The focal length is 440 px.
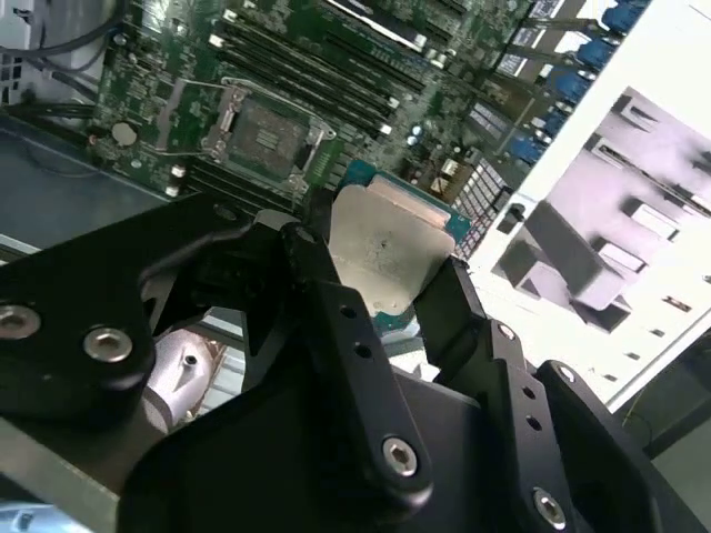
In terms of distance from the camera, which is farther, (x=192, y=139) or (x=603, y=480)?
(x=192, y=139)

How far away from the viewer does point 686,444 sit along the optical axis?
5.763 ft

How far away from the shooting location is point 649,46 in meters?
0.213

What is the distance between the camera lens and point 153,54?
0.353 metres

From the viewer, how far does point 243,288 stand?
10.6 centimetres

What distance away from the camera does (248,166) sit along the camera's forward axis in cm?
39.6

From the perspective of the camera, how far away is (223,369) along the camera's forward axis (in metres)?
0.526

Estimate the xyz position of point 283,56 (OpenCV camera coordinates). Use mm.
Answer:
(-56, -168, 352)

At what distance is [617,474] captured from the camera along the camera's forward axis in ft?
0.291

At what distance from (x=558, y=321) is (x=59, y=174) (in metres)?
0.519

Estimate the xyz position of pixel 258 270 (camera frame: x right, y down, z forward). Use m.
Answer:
(-0.023, 0.001, 0.105)

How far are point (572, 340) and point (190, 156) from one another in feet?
1.522

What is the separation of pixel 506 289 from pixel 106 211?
15.56 inches

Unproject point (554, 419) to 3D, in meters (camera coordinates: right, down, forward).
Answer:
(0.049, 0.037, 0.105)

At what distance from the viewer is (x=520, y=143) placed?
0.886ft

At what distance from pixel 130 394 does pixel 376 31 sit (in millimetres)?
348

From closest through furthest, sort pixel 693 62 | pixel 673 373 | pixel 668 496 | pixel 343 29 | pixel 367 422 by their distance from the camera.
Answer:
pixel 367 422
pixel 668 496
pixel 343 29
pixel 693 62
pixel 673 373

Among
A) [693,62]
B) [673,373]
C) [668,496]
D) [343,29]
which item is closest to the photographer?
[668,496]

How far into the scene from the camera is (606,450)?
0.093 m

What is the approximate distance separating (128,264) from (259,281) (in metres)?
0.035

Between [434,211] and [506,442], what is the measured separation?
3.12 inches

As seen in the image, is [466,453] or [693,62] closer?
[466,453]

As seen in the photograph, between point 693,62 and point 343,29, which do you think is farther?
point 693,62
